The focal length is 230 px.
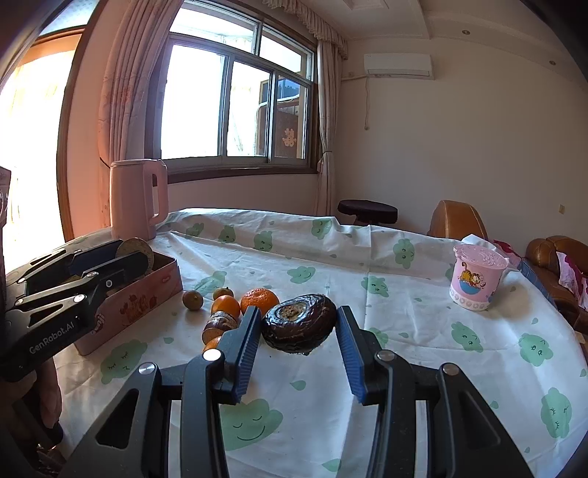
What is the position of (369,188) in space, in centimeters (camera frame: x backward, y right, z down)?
(-235.4, 81.3, -72.9)

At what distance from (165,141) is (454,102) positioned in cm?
260.9

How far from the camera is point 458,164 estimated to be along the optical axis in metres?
1.718

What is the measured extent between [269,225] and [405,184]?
215.1 centimetres

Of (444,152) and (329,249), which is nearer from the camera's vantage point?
(329,249)

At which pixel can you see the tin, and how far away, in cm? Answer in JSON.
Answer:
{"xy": [139, 298], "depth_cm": 23.2}

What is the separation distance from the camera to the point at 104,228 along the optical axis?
1.633ft

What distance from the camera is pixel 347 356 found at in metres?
0.088

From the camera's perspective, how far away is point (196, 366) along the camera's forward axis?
6.8cm

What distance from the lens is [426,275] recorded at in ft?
1.205

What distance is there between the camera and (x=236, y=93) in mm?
1392

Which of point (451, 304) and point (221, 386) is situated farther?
point (451, 304)

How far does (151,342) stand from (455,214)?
4.752 ft

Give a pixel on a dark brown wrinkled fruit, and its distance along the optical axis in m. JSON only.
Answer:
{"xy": [299, 327], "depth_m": 0.104}

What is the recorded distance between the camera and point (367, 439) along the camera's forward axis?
0.120 metres

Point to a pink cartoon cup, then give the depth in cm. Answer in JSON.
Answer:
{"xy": [477, 281], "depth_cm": 25.4}

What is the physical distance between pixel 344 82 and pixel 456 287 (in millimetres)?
2769

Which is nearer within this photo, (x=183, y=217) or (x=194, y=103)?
(x=183, y=217)

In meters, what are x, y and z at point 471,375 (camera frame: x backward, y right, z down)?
(-0.161, 0.189, 0.132)

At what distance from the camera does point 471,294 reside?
26.7 centimetres
